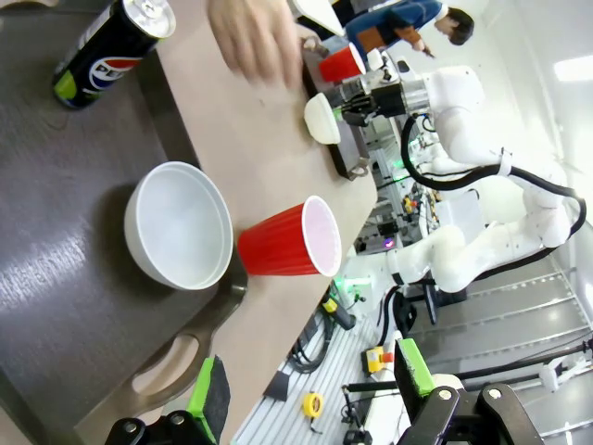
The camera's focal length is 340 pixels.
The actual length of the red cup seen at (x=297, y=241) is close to 0.127m.
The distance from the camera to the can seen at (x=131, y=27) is 0.176m.
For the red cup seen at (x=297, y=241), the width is 0.077m.
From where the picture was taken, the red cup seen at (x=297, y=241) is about 0.357m away.
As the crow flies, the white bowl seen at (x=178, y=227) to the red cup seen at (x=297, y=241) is 0.125m.
